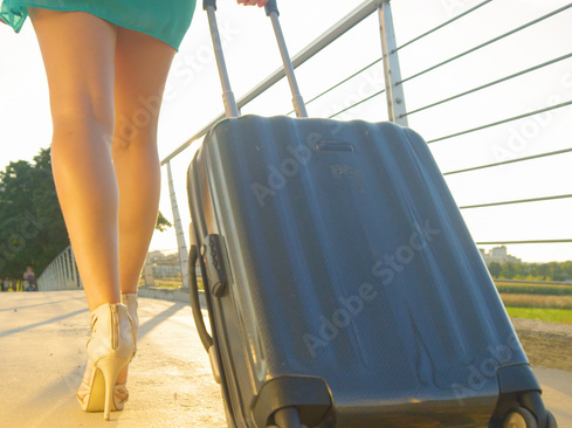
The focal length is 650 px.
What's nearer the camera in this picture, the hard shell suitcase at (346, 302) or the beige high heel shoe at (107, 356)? hard shell suitcase
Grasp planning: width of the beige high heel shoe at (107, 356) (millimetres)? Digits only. 76
